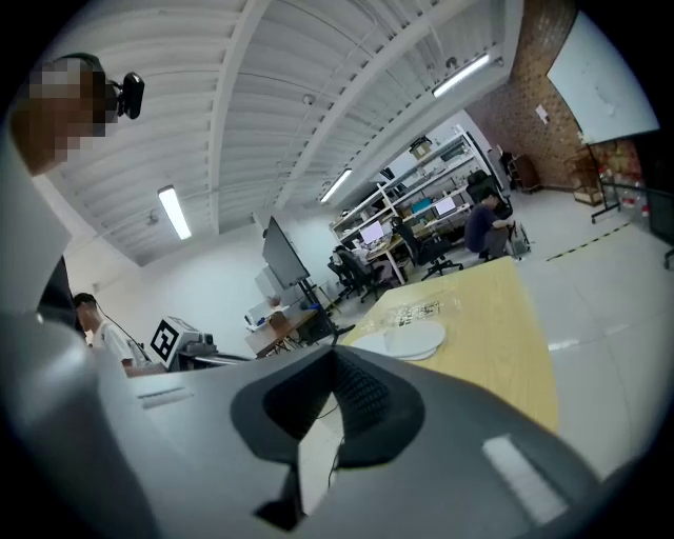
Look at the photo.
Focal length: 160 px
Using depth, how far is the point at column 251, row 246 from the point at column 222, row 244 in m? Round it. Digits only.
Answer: 0.6
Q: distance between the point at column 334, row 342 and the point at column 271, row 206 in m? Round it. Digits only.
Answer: 3.2
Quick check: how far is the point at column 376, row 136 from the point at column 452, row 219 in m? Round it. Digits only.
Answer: 2.3
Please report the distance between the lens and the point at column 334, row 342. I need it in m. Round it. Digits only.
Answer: 2.0
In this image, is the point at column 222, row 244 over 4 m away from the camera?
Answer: no
